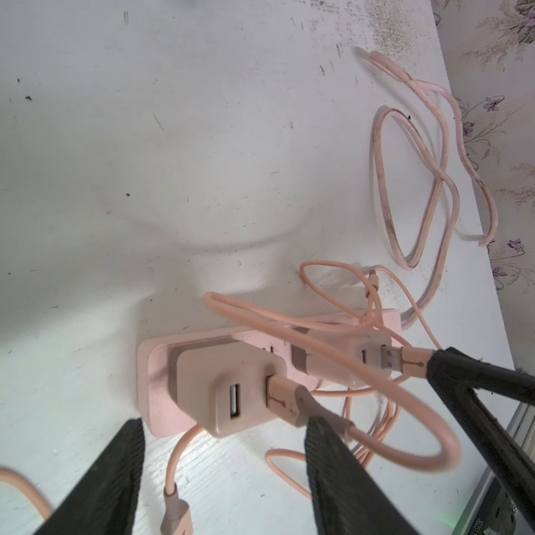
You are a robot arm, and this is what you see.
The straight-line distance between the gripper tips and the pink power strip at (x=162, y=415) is 66 mm.
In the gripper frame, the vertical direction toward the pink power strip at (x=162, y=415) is down.
